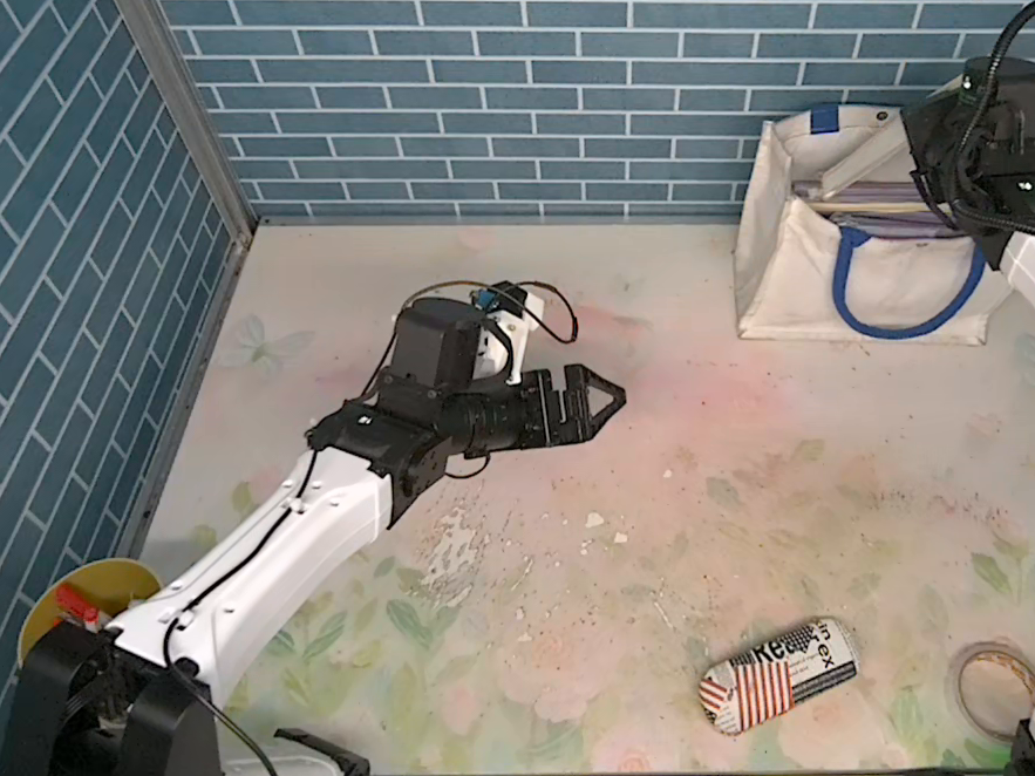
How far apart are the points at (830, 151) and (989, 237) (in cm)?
43.4
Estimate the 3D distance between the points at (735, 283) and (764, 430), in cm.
22.6
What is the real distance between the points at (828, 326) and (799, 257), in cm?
15.2
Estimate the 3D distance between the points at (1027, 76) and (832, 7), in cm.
38.8
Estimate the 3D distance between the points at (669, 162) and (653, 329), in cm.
24.3
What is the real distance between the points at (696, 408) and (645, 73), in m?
0.423
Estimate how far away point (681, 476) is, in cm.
98.2
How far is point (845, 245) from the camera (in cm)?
91.5
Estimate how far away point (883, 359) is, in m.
1.084
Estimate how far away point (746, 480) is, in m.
0.980
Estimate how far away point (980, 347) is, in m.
1.100
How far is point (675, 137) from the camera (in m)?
1.165
